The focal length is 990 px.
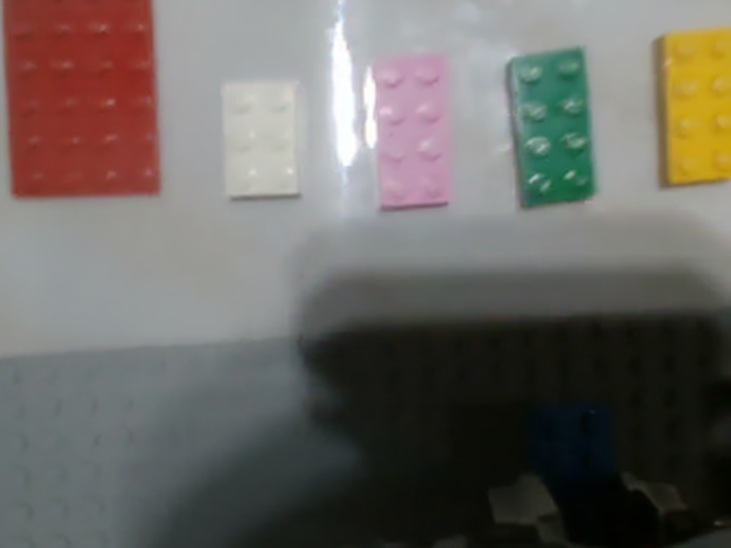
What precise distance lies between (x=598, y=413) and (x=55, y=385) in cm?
12.1

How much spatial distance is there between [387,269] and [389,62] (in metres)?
0.05

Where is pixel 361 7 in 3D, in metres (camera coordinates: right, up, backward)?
(-0.001, 0.059, -0.220)

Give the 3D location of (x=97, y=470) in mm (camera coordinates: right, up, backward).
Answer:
(-60, -44, -225)

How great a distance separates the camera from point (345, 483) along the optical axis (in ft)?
0.74

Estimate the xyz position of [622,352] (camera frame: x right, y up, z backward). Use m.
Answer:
(0.059, -0.018, -0.224)

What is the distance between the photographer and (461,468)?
0.740 feet

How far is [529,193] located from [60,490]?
0.12 m

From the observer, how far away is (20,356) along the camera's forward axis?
8.85 inches

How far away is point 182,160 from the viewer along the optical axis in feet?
0.73

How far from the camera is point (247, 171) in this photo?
0.21 m

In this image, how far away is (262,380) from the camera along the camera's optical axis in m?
0.22

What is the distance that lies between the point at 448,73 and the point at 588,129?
3.4cm

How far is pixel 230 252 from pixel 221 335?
19 millimetres

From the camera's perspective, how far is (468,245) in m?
0.22

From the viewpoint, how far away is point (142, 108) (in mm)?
220

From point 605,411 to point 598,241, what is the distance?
0.128 feet

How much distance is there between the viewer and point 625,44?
0.723 feet
